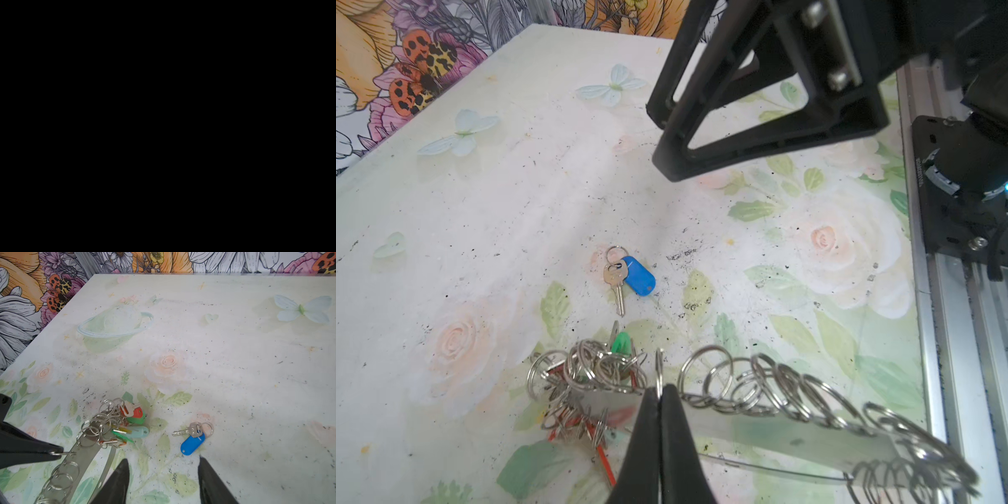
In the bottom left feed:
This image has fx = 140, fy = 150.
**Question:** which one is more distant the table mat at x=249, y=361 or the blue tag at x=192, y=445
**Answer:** table mat

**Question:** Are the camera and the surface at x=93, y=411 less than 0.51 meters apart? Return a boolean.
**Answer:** true

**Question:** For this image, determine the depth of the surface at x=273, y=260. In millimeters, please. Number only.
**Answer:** 411

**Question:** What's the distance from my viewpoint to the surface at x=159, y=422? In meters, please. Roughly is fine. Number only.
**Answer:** 0.27

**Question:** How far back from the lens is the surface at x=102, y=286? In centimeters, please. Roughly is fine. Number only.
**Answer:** 59

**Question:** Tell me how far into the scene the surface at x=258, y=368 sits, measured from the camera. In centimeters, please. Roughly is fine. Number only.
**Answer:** 28

